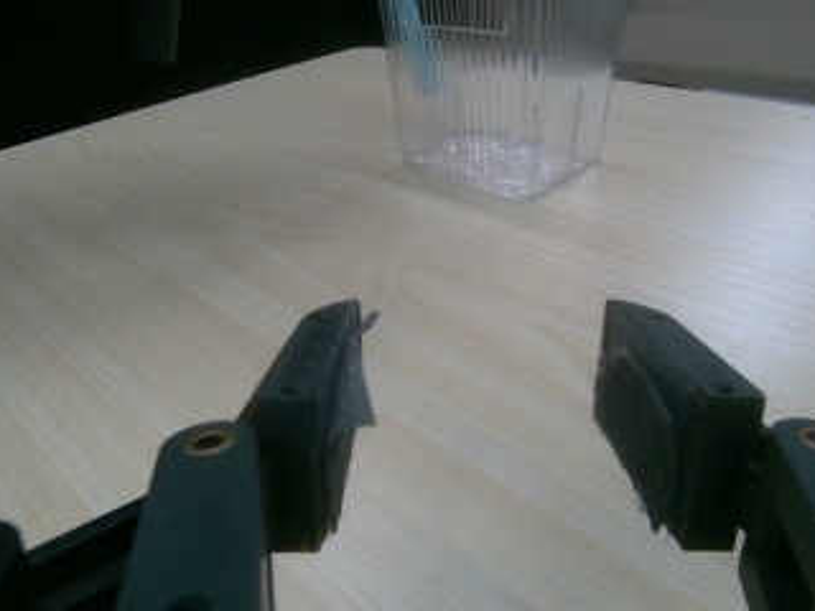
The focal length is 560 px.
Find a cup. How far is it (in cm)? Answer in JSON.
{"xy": [505, 90], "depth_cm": 27.8}
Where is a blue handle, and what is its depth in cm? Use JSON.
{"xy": [408, 39], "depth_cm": 29.8}
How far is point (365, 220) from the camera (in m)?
0.296
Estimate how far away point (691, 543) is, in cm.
7.5
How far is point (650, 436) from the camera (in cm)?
7.9
